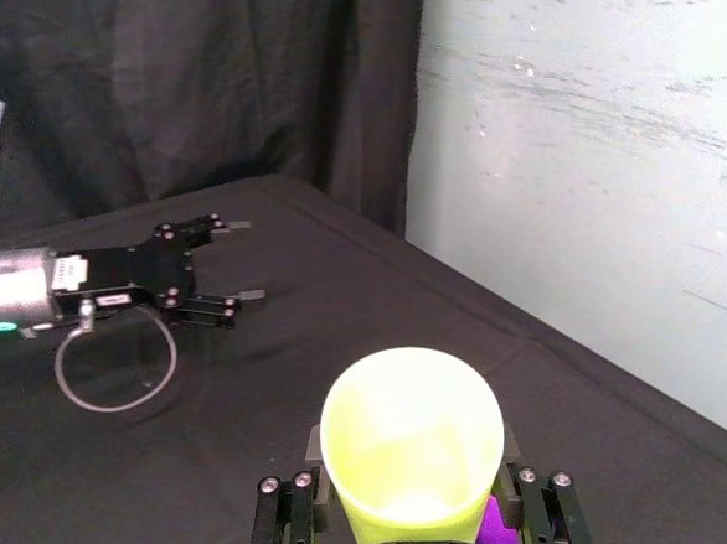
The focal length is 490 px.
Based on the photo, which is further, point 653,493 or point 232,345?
point 232,345

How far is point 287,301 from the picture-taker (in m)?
0.551

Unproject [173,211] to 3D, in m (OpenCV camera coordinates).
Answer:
(-0.292, -0.093, 0.762)

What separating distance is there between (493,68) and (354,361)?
1.835 feet

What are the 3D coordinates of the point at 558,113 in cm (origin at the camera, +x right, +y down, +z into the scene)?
(28.4, -23.1, 70.4)

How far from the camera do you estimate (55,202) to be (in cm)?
73.7

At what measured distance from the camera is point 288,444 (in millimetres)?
385

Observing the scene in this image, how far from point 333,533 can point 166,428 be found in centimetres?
17.0

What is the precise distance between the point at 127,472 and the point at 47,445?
7.9 cm

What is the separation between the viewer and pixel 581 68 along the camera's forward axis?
0.655 metres

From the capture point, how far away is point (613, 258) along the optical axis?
69.7 cm

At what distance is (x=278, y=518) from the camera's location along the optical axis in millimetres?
145

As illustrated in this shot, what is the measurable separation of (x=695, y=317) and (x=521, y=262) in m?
0.289

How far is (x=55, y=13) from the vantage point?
0.640 meters

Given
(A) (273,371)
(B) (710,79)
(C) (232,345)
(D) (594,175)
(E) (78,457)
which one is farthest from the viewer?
(D) (594,175)

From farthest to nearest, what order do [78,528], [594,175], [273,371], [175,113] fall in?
[175,113] > [594,175] > [273,371] > [78,528]

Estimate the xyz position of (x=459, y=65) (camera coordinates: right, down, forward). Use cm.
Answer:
(16.4, -35.2, 83.4)

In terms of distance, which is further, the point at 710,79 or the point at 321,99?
the point at 321,99

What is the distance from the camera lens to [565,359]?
0.453 m

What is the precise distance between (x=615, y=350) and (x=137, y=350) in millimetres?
667

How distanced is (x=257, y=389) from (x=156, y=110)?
19.49 inches

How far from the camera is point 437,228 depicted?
40.24 inches

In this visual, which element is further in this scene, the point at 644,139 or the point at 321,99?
the point at 321,99
